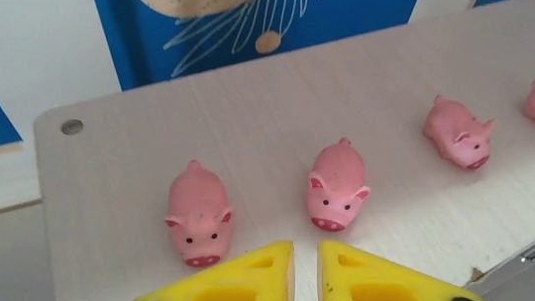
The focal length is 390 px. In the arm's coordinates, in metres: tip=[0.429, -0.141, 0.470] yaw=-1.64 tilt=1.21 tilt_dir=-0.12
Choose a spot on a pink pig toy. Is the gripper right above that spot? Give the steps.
Pink pig toy: at (198, 220)
Going straight down, the gripper lands: below the image
Gap right in the image ≈ -0.040 m
Gap up in the image ≈ 0.049 m
Image right, in the arm's axes = (cos(yaw), sin(yaw)) = (cos(-1.64), sin(-1.64)) = (-0.069, -0.998)
Image up, in the arm's axes = (-sin(yaw), cos(yaw)) = (0.998, -0.069)
Move = gap right × image right + gap up × image up = -0.040 × (-0.069, -0.998) + 0.049 × (0.998, -0.069) = (0.052, 0.037) m
Goal = tip + move = (0.429, -0.141) + (0.052, 0.037) = (0.481, -0.104) m
Length of the move = √(0.052² + 0.037²) = 0.064 m
Lined up (within 0.02 m)? 0.064 ≥ 0.02, so no
